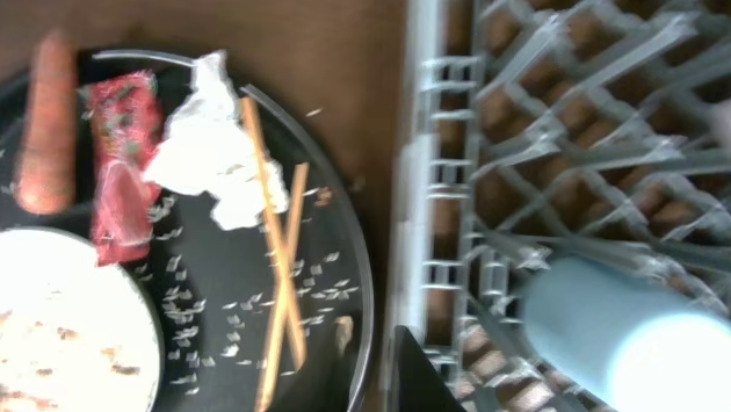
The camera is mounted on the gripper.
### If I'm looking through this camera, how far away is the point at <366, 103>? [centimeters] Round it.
28 centimeters.

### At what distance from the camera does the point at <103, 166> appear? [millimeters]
271 millimeters.

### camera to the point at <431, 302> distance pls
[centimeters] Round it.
27 centimeters.

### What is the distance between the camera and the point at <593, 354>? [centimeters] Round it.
18 centimeters.

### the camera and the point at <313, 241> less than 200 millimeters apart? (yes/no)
No.

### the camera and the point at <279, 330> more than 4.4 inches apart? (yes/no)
Yes.

